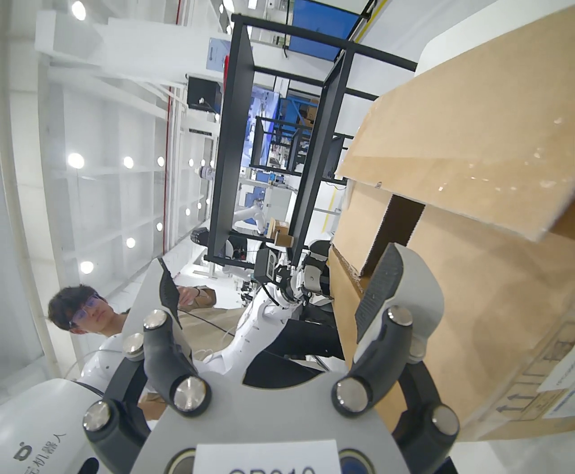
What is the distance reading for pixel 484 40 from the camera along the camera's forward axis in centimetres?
28.4

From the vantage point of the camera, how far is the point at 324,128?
0.748m

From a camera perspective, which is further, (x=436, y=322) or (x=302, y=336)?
(x=302, y=336)

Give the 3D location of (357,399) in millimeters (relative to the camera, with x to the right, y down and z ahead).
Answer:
(19, 41, 54)

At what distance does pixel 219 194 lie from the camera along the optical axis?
75.9 cm

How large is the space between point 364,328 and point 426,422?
32 millimetres

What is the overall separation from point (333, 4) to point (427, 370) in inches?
149.22

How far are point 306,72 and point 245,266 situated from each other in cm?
351.5

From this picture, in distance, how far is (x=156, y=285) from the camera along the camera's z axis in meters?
0.095

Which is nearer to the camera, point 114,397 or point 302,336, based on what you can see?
point 114,397

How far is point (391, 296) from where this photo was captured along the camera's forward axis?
0.079m

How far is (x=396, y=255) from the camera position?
8.9 centimetres

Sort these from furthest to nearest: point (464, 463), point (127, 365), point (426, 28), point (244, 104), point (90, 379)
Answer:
point (426, 28)
point (244, 104)
point (90, 379)
point (464, 463)
point (127, 365)

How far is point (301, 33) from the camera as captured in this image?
552 mm

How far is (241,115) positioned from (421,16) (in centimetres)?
183.3

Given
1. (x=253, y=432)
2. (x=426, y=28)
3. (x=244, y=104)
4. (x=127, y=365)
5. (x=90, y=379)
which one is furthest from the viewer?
(x=426, y=28)

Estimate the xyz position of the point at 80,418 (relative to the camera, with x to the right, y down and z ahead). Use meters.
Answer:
(-0.293, 0.263, 0.292)

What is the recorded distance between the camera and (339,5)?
95.12 inches

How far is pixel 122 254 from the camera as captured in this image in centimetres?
484.6

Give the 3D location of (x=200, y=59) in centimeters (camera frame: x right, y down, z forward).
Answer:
(-119.3, -263.2, 305.1)

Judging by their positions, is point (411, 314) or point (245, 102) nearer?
point (411, 314)

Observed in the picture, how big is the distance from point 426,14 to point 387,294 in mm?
2356

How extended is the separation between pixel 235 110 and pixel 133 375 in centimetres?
82.5
